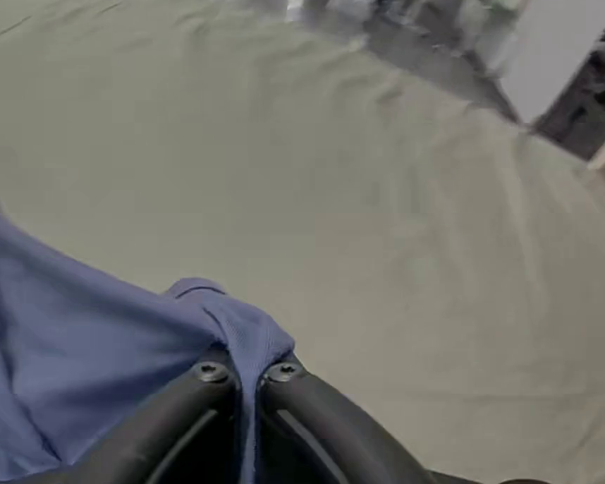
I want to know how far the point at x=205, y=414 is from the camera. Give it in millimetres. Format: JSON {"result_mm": 80}
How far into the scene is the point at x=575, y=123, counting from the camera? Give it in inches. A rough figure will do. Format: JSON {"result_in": 125}
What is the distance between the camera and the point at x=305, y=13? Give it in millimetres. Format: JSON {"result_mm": 2649}
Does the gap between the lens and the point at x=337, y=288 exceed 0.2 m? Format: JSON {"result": true}
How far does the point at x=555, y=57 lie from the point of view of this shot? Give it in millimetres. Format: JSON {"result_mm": 2436}
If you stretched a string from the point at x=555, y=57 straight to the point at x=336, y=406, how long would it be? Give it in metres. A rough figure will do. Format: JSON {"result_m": 3.32}
